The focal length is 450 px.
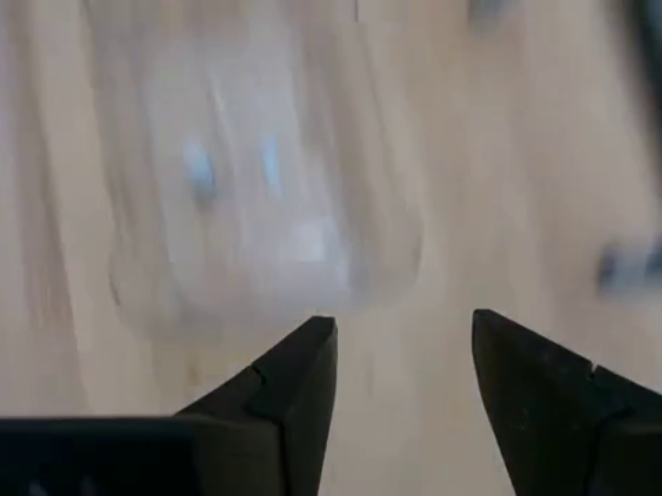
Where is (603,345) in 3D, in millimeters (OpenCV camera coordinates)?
(243, 87, 376)

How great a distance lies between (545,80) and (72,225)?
42.8cm

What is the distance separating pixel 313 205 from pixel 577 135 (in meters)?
0.264

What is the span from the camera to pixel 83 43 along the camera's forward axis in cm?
35.5

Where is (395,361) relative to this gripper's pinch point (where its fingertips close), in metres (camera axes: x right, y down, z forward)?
(0.033, 0.072, 0.243)

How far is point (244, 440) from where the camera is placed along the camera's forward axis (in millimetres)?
46

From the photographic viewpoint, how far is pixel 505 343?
83mm

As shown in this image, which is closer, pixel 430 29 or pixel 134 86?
pixel 134 86

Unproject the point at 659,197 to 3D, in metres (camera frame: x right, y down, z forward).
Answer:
(0.322, -0.049, 0.408)

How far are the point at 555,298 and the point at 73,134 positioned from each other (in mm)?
412

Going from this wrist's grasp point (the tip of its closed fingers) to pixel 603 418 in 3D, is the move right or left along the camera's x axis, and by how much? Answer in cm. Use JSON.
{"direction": "right", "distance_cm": 1.7}

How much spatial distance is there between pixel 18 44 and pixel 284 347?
0.390 metres

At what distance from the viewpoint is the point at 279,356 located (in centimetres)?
7.8

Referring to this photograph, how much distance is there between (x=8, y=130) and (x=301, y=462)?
0.373 m

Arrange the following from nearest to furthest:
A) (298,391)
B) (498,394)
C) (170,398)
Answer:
(298,391)
(498,394)
(170,398)

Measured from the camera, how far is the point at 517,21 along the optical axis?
1.392 feet

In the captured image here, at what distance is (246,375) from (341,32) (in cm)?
38.1

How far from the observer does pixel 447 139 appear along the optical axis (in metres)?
0.387

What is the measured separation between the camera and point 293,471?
0.216 feet

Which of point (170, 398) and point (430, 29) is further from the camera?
point (430, 29)

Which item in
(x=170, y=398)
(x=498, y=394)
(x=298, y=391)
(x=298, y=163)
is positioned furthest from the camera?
(x=298, y=163)

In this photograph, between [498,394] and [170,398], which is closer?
[498,394]

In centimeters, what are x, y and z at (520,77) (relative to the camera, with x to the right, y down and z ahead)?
(18.1, -16.2, 40.8)

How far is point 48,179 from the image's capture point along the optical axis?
0.337 metres

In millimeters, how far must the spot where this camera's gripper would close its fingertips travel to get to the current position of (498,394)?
28

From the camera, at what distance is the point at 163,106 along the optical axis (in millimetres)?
356

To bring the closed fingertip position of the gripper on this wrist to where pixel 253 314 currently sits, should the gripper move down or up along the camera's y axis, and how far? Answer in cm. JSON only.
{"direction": "down", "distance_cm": 3.2}
